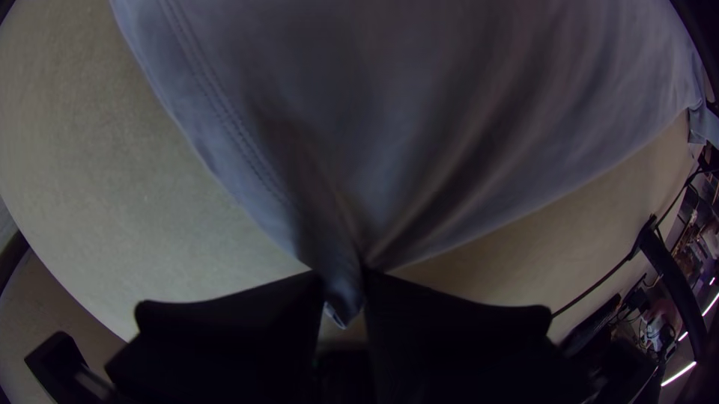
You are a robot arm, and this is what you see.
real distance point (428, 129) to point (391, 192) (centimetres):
2.7
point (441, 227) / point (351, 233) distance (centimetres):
3.8
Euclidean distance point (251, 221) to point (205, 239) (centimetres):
2.7
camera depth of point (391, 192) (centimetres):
9.5
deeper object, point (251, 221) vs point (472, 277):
point (472, 277)
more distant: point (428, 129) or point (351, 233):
point (351, 233)
